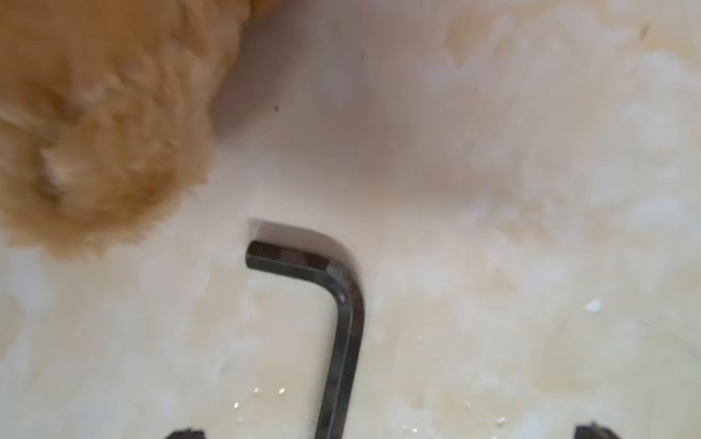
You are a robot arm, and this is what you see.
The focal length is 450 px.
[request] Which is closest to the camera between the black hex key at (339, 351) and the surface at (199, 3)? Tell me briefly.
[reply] The surface at (199, 3) is closer.
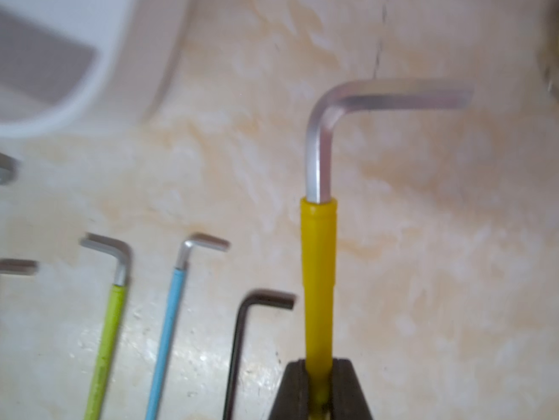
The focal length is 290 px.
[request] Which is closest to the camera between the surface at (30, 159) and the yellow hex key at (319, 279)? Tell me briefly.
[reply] The yellow hex key at (319, 279) is closer.
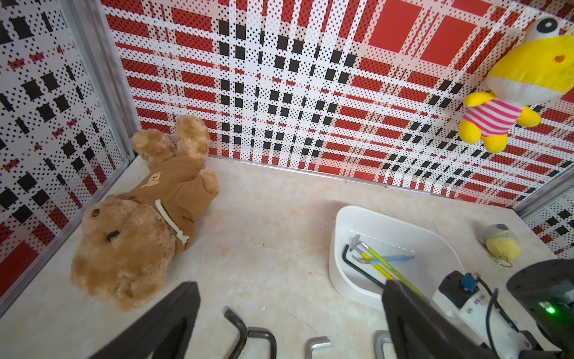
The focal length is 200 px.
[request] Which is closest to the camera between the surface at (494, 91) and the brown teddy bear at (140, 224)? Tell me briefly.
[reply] The brown teddy bear at (140, 224) is closer.
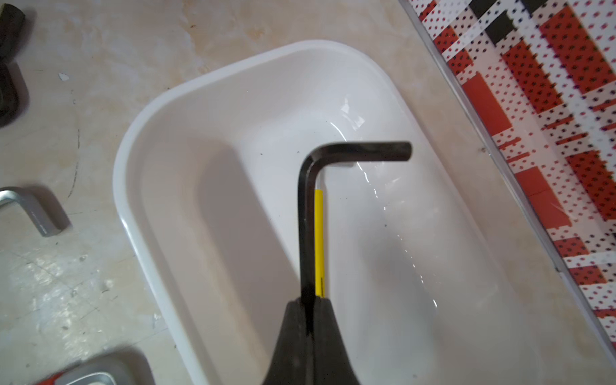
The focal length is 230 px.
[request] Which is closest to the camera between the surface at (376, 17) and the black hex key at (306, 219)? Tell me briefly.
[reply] The black hex key at (306, 219) is closer.
